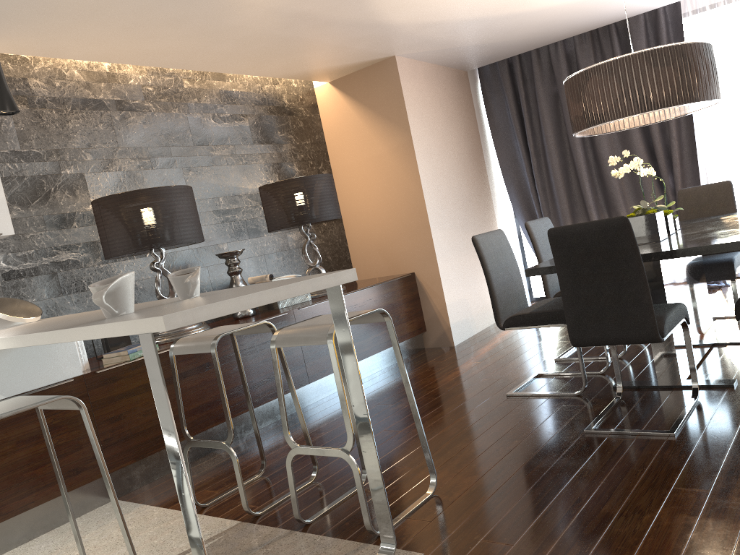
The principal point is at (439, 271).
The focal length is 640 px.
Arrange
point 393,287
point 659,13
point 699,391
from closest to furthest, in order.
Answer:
point 699,391
point 393,287
point 659,13

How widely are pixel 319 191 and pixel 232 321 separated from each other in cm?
119

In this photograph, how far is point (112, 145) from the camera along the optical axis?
4227 mm

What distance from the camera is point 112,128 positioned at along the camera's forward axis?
13.9ft

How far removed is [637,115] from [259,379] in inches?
109

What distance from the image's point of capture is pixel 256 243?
5.10 m

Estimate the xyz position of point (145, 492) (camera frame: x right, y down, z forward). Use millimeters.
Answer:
(-1552, 1166, 3349)

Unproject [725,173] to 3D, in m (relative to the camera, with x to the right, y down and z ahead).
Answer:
(2.64, -0.90, 5.87)

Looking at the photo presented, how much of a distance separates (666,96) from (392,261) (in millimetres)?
3073

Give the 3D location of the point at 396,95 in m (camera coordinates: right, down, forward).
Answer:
(-0.36, -1.48, 5.35)

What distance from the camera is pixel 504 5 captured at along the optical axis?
14.9ft

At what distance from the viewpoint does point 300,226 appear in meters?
5.09

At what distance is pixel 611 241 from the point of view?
266 cm

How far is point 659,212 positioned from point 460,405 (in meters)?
1.56

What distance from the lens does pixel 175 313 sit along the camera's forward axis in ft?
5.39

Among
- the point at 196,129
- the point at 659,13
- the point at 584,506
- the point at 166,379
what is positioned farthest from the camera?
the point at 659,13

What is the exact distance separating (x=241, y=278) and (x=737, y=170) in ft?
14.6

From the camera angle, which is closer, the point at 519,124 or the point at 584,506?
the point at 584,506

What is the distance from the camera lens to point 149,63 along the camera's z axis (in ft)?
13.9

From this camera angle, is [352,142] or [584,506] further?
[352,142]

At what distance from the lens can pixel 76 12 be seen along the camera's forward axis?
10.7 feet

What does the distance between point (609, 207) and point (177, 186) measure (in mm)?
4021

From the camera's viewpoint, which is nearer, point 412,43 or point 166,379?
point 166,379
